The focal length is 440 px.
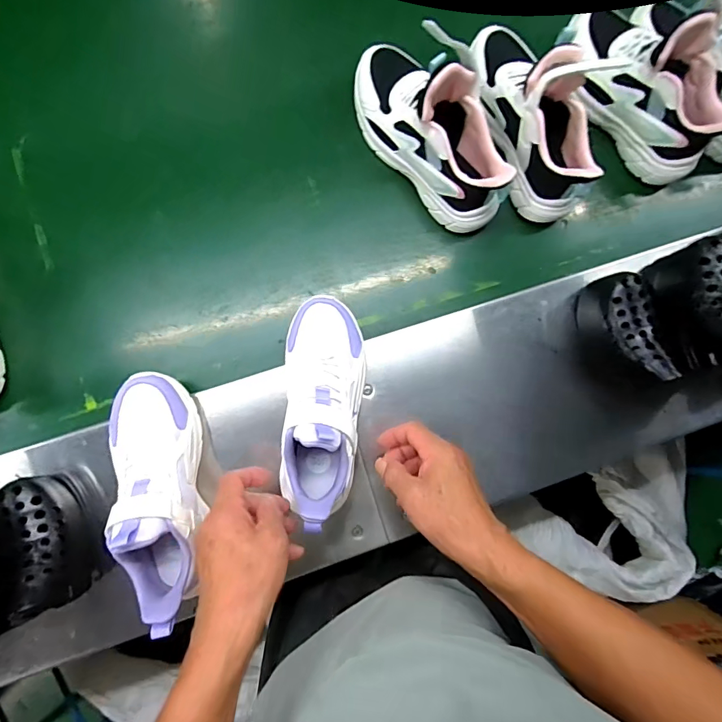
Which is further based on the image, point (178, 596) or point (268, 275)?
point (268, 275)

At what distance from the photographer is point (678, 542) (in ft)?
3.08

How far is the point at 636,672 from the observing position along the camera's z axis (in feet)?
0.99

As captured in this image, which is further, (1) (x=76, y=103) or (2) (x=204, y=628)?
(1) (x=76, y=103)

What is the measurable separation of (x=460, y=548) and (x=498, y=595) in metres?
0.05

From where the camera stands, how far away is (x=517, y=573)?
1.107ft

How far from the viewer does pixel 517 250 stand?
59.6 centimetres

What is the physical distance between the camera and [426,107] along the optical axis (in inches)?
17.98

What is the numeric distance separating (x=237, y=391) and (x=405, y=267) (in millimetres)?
258

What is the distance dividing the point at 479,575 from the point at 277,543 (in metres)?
0.16

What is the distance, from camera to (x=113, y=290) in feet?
1.74

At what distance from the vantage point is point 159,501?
0.41m

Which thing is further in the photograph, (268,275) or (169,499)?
(268,275)

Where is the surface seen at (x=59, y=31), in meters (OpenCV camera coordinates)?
(-0.380, -0.414, 0.557)

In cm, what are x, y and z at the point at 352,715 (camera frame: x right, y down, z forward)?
(-0.6, 23.5, 29.4)

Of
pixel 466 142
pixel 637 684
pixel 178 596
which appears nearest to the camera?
pixel 637 684

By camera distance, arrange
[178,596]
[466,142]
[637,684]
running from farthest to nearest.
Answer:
[466,142] → [178,596] → [637,684]

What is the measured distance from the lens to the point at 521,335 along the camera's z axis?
0.55 meters

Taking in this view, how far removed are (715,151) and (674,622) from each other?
0.90m

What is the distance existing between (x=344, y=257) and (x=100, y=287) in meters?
0.29

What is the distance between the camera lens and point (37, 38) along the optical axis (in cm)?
55.7

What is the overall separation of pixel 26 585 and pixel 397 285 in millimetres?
481

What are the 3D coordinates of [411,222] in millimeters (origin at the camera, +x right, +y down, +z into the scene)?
(65, -177, 570)
